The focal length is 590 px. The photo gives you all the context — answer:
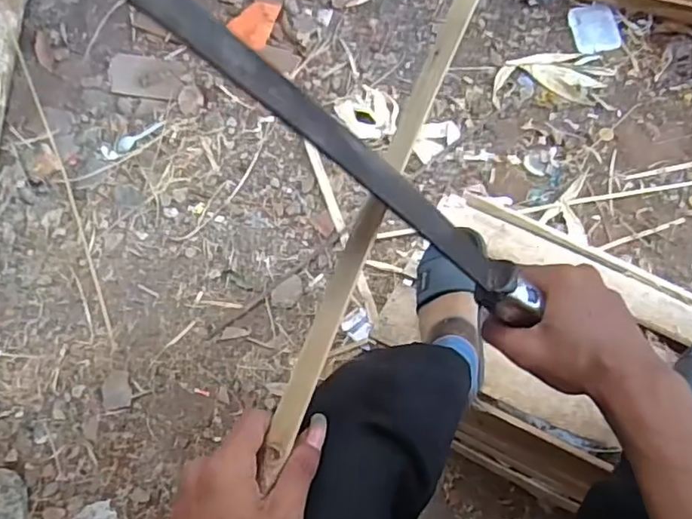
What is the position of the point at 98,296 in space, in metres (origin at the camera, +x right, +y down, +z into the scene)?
(-0.587, 0.097, 1.480)

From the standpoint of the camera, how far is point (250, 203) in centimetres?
154.1

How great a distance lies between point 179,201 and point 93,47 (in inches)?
24.67

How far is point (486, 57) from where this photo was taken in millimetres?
1698

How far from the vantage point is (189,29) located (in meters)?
0.296

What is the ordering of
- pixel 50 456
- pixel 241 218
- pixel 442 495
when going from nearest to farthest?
pixel 442 495, pixel 50 456, pixel 241 218

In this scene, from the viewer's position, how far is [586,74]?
1627mm

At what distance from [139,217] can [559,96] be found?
1.160 metres

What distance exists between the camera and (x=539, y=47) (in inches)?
67.26

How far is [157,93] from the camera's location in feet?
5.700

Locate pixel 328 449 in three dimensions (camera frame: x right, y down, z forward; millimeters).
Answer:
(-10, 122, 366)

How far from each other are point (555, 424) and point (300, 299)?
0.731m

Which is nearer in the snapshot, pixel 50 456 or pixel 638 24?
pixel 50 456

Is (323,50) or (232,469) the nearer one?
(232,469)

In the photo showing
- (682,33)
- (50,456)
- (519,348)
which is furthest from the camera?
(682,33)

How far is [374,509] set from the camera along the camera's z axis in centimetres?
37.0

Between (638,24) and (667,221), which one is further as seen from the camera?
(638,24)

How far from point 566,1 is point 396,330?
1363 mm

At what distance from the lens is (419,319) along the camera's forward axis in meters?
0.861

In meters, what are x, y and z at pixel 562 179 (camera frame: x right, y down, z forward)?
(0.563, -0.205, 1.490)

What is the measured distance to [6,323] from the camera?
58.40 inches

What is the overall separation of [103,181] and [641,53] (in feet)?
4.992

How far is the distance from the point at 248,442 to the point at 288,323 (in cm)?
103.9
